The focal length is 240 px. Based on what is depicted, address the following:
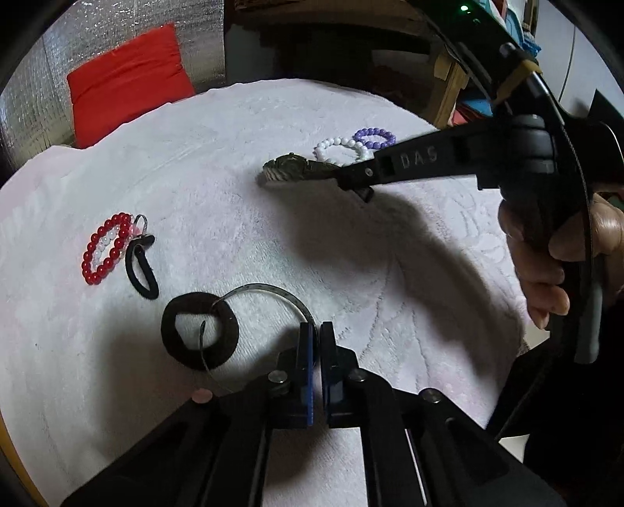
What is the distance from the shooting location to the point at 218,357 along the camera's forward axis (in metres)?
0.12

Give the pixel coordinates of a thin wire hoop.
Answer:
[269,289]

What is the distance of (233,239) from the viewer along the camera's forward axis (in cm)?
16.1

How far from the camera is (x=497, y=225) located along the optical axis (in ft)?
0.71

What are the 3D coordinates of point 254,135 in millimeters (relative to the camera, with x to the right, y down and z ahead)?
(-72, -163, 256)

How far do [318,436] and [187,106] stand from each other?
549 mm

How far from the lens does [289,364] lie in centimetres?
9.5

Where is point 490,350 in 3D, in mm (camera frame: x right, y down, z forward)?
(135, 62, 136)

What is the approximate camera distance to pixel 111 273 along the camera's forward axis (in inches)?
5.45

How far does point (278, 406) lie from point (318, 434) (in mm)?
51

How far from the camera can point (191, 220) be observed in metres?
0.17

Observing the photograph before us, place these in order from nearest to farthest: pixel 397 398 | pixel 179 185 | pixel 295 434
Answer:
pixel 397 398
pixel 295 434
pixel 179 185

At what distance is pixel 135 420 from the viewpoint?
0.292ft

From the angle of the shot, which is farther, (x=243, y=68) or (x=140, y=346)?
(x=243, y=68)

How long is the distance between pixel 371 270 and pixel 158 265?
150mm

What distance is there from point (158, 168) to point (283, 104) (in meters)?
0.24

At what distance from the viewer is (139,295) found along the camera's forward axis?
0.430 feet

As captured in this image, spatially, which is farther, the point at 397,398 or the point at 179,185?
the point at 179,185
